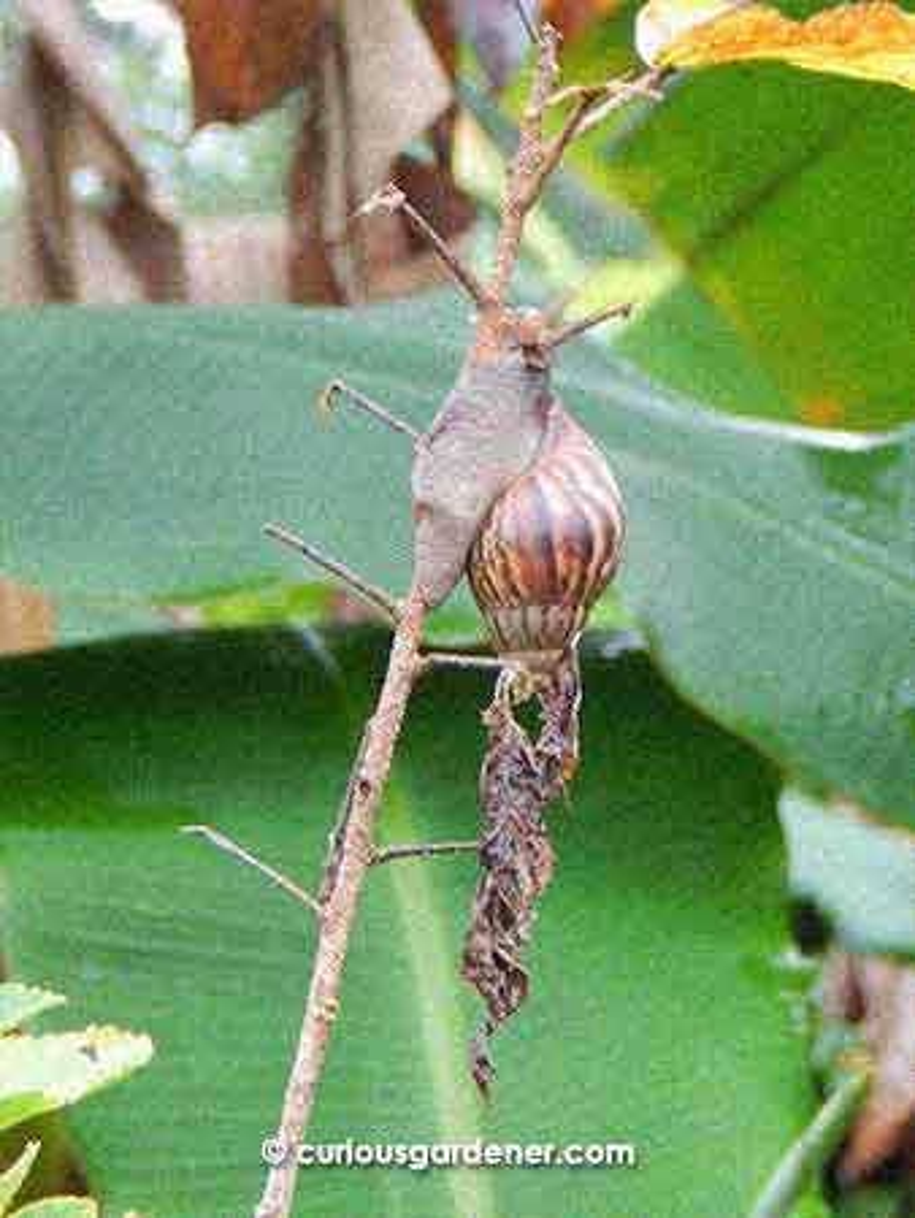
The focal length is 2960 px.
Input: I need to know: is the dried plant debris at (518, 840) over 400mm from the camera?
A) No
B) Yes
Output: B)
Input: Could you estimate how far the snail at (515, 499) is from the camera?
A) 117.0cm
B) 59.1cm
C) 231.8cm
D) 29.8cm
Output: B)
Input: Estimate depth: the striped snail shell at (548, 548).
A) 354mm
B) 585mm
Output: B)
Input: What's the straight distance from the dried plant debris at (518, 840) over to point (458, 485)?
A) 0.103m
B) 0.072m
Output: B)
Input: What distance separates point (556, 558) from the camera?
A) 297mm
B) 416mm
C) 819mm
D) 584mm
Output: D)
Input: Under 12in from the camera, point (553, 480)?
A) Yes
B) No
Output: B)
